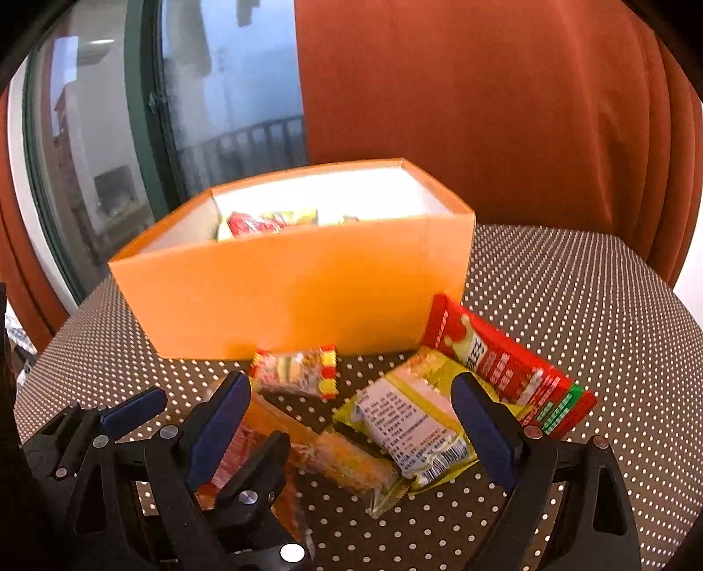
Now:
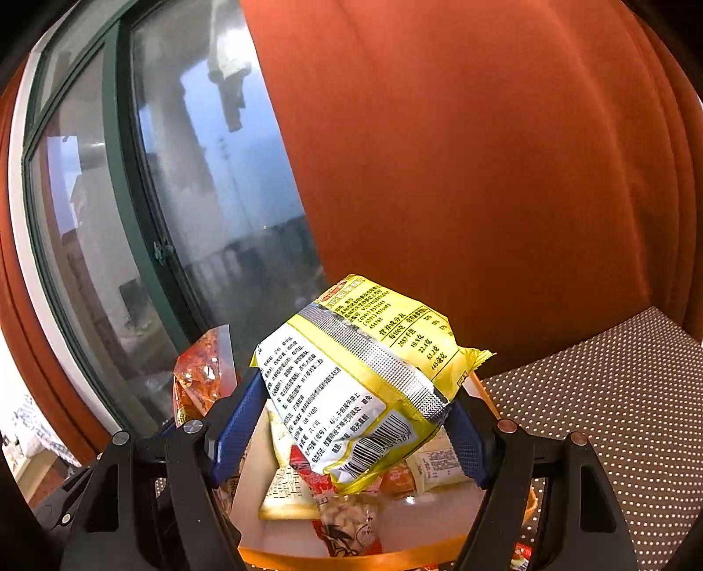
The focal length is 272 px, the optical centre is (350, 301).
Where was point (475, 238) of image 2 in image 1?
[439, 90]
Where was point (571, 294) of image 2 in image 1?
[531, 176]
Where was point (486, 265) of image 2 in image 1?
[446, 115]
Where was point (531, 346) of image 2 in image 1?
[486, 213]
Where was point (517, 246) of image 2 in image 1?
[478, 108]
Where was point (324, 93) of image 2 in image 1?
out of view
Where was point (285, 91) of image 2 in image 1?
out of view
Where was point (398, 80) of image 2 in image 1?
out of view
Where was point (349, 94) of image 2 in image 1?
out of view
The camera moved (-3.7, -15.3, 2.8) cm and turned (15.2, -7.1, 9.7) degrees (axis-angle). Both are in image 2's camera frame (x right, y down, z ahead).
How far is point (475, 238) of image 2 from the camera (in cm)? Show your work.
In image 1: (439, 90)
Lens distortion: too large to triangulate
Estimated depth ~ 29.8 cm
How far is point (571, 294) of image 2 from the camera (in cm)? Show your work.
In image 1: (531, 176)
Lens distortion: too large to triangulate
Estimated depth ~ 31.6 cm
